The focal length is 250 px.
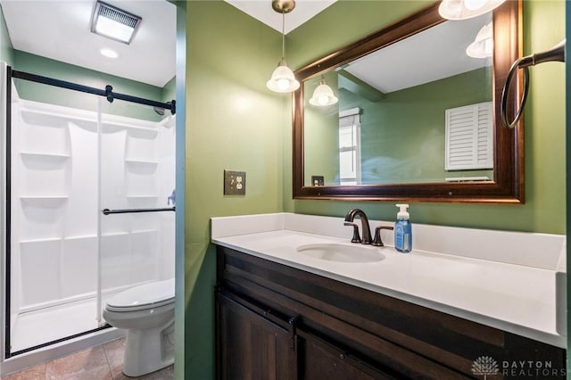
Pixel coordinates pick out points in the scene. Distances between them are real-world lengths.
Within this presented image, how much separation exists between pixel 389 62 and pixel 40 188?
118 inches

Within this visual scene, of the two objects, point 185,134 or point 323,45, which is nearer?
point 185,134

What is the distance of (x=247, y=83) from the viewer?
1.46 metres

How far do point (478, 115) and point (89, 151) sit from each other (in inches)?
121

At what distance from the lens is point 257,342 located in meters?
1.02

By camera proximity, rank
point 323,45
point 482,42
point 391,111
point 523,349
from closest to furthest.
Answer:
point 523,349
point 482,42
point 391,111
point 323,45

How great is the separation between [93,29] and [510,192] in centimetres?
254

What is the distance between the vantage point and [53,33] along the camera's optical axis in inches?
71.9

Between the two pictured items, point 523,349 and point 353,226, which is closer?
point 523,349

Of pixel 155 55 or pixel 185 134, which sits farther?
pixel 155 55

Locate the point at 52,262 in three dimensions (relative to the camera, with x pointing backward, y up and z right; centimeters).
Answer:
(-234, -67, -214)

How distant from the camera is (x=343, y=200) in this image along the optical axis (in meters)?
1.33

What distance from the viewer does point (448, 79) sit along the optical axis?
1022mm

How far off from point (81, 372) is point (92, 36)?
2274 mm

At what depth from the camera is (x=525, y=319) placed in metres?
0.48

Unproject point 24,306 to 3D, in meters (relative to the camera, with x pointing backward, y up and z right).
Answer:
(-2.18, -1.00, -2.23)

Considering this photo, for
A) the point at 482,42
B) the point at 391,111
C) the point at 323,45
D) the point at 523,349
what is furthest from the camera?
the point at 323,45

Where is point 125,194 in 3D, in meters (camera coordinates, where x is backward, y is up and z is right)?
(-2.47, -0.05, -1.55)

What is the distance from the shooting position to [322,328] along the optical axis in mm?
823

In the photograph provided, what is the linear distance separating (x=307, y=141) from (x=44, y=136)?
2.46 m

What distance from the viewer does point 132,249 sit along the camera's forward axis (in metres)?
2.56

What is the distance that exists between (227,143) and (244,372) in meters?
1.08

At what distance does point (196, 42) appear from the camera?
1259mm
